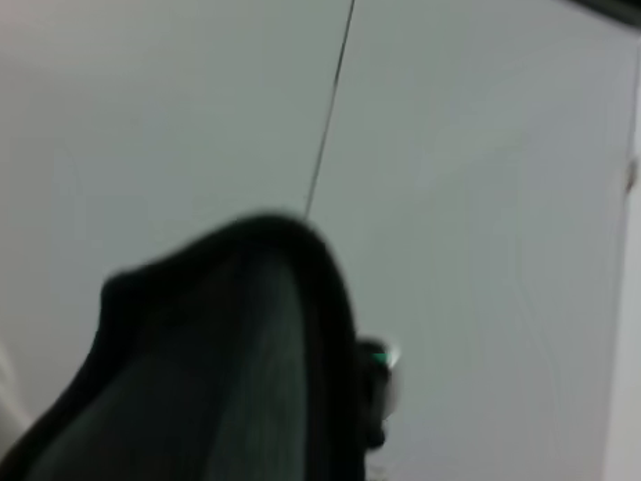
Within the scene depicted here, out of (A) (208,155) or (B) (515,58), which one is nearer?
(A) (208,155)

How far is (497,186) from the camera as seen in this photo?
0.976 meters

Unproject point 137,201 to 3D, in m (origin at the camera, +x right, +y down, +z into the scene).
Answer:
(-0.182, -0.039, 0.838)

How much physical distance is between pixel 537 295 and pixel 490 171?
154 millimetres

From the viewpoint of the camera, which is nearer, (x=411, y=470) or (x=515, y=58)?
(x=411, y=470)

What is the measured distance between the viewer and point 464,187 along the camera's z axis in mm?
960

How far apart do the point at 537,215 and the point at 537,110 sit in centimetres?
13.5

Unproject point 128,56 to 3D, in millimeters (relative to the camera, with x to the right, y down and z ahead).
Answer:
(-197, -189, 868)

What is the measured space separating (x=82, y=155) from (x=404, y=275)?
0.356 m

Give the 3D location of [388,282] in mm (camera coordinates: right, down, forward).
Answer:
(73, 45, 900)

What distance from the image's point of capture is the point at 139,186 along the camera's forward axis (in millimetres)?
842

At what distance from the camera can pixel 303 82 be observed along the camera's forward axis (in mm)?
927

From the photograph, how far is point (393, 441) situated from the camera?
0.857 meters

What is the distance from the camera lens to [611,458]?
3.020 ft

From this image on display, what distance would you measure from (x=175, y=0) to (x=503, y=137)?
0.406 m

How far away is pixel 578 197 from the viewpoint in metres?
1.009

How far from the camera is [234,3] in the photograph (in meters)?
0.923

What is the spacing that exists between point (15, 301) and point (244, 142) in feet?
0.909

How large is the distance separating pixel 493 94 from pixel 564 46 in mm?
134

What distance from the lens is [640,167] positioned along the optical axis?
1.033 metres
